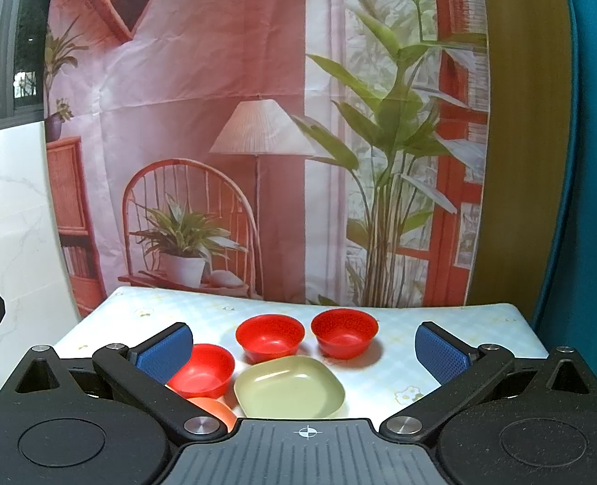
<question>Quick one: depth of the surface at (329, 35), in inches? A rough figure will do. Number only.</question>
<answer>25</answer>
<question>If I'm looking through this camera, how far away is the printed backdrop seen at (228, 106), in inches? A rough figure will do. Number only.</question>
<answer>29</answer>
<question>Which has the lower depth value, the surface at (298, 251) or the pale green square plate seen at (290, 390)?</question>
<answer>pale green square plate seen at (290, 390)</answer>
